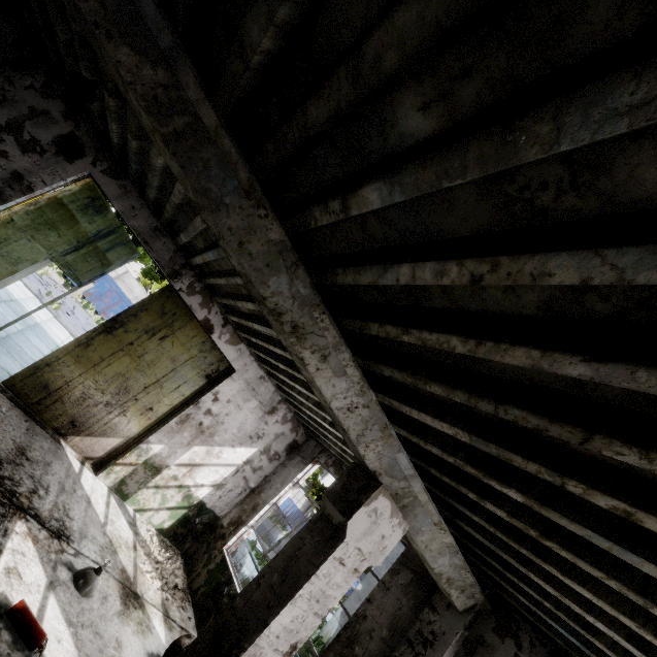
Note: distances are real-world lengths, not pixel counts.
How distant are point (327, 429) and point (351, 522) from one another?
14.2ft

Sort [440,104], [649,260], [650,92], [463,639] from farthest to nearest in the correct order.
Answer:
1. [463,639]
2. [440,104]
3. [649,260]
4. [650,92]

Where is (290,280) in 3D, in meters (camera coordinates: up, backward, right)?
(0.41, -2.82, -0.33)

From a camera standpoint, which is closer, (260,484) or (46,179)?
(46,179)

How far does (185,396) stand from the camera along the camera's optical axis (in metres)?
8.68

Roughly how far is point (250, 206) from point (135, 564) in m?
7.67

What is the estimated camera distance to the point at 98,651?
4452mm

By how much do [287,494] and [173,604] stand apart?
3.26 meters

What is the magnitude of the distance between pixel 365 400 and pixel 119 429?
7364 mm

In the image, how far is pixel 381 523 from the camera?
3.67 m

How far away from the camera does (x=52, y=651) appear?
12.8ft

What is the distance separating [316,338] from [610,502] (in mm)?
2278

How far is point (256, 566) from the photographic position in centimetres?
1460

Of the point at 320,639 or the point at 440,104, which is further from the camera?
the point at 320,639

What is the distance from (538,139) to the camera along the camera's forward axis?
3.70 feet

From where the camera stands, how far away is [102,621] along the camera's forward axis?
16.0ft

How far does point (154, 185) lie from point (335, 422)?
545 cm

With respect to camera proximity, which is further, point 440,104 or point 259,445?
point 259,445

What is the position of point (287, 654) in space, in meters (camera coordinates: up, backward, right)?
(-3.18, -3.22, -0.40)

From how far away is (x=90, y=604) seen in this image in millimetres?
4878

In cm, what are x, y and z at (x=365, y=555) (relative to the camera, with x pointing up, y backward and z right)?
(-248, -360, 40)

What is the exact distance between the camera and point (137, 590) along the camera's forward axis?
6.09 meters

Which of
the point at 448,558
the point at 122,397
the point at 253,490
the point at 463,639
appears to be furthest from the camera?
the point at 253,490
